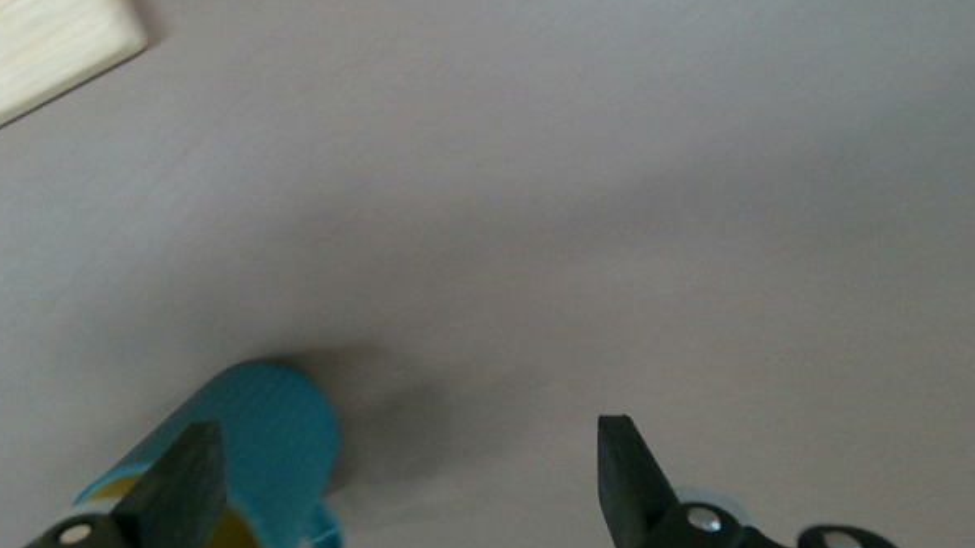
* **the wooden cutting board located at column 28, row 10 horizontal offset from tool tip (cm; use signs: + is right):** -17.5
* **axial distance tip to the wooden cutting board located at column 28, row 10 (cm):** 13.0
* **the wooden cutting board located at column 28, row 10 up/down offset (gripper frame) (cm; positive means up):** 12.8
